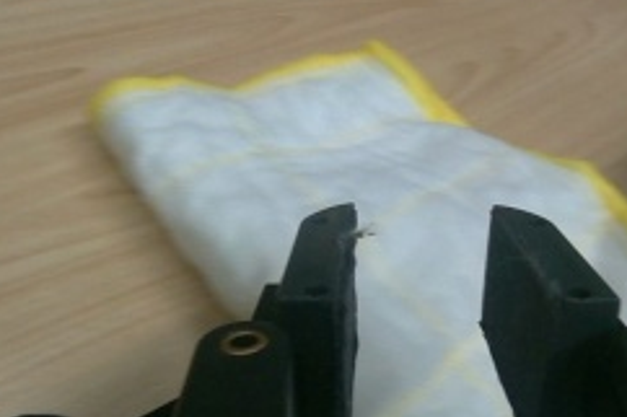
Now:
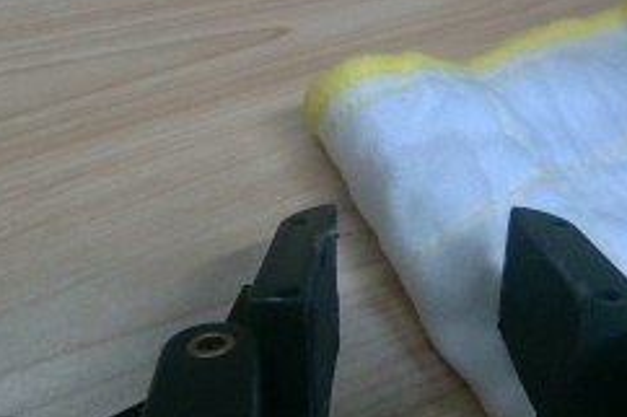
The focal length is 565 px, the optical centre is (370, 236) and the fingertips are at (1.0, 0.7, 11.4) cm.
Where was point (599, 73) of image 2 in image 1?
[335, 91]
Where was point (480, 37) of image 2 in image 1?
[240, 66]
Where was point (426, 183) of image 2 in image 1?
[167, 162]
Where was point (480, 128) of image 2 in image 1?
[213, 125]
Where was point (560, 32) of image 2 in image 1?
[311, 64]
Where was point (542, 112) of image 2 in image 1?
[279, 117]
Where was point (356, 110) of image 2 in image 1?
[117, 118]
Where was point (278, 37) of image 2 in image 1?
[74, 75]
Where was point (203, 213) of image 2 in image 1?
[6, 200]
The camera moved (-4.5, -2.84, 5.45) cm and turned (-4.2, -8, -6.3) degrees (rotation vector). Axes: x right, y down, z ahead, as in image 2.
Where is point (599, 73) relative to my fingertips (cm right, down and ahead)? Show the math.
Same point in image 1: (335, 91)
Lens distortion: small
Without the rotation = (335, 91) rotated by (4.2, 8, 6.3) degrees = (433, 47)
Shift in x = 433 - 599 = -166 px
Pixels from centre = 433 - 370 = 63 px
Depth = (focal length * move right - pixels from centre * move ahead) / shift = (565 * (-4.5) - 63 * 5.45) / (-166) = (-2542.5 - 343.35) / (-166) = -2885.85 / (-166) = 17.4 cm
Right of the camera = (x - centre x) * depth / focal length = (599 - 370) * 17.4 / 565 = 7.1 cm
Down from the camera = (y - centre y) * depth / focal length = (73 - 236) * 17.4 / 565 = -5.0 cm
From the fingertips = (right, down, depth) - fingertips = (7.1, -5.0, 17.4) - (1.0, 0.7, 11.4) = (6.1, -5.7, 6.0) cm
Would closing now pinch that exact spot? no
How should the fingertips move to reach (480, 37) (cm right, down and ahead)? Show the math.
Same point in image 1: (240, 66)
Lens distortion: small
Without the rotation = (240, 66) rotated by (4.2, 8, 6.3) degrees = (340, 15)
Shift in x = 340 - 480 = -140 px
Pixels from centre = 340 - 370 = -30 px
Depth = (focal length * move right - pixels from centre * move ahead) / shift = (565 * (-4.5) - (-30) * 5.45) / (-140) = (-2542.5 - (-163.5)) / (-140) = -2379 / (-140) = 17.0 cm
Right of the camera = (x - centre x) * depth / focal length = (480 - 370) * 17.0 / 565 = 3.3 cm
Down from the camera = (y - centre y) * depth / focal length = (37 - 236) * 17.0 / 565 = -6.0 cm
From the fingertips = (right, down, depth) - fingertips = (3.3, -6.0, 17.0) - (1.0, 0.7, 11.4) = (2.3, -6.7, 5.6) cm
Would closing now pinch that exact spot? no
